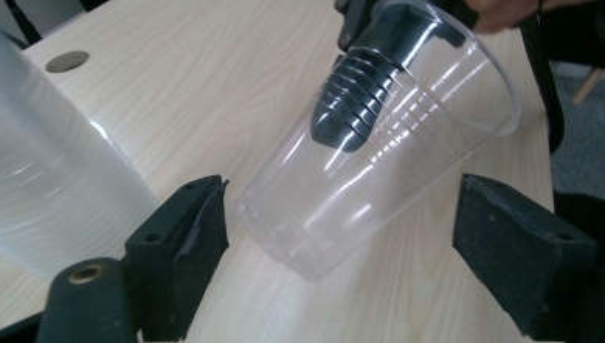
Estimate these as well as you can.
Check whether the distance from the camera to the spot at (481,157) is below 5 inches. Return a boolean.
False
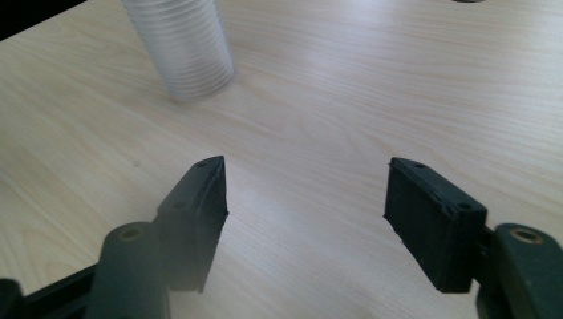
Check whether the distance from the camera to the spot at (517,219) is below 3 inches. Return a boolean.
False
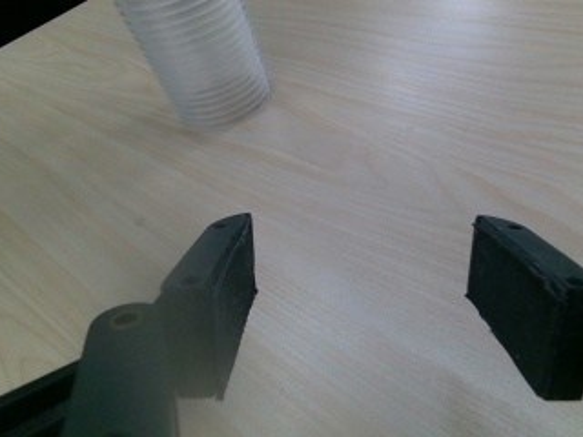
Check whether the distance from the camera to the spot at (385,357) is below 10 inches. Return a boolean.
True
